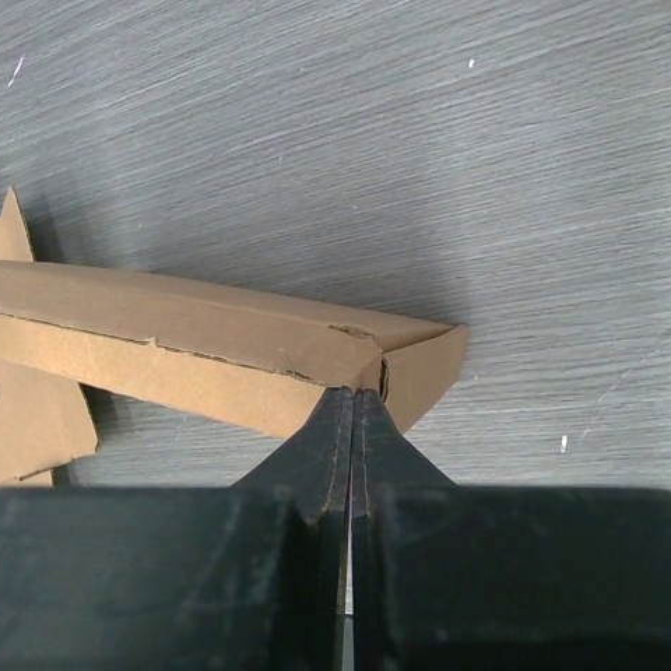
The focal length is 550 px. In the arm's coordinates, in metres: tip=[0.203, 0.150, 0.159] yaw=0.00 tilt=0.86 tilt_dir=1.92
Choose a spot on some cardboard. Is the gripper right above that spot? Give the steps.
Cardboard: at (243, 357)
Where the gripper would land: (405, 376)
Gap right in the picture ≈ -0.039 m
Gap up in the picture ≈ 0.009 m
Picture right, in the arm's axes = (cos(yaw), sin(yaw)) = (cos(0.00), sin(0.00)) = (1.000, 0.000)
Picture up, in the arm's axes = (-sin(yaw), cos(yaw)) = (0.000, 1.000)
Move = gap right * picture right + gap up * picture up = -0.039 * (1.000, 0.000) + 0.009 * (0.000, 1.000) = (-0.039, 0.009) m
Target = tip + move = (0.203, 0.150) + (-0.039, 0.009) = (0.164, 0.159) m
Length of the move = sqrt((-0.039)^2 + 0.009^2) = 0.040 m
Lined up (within 0.02 m)? 0.040 >= 0.02, so no
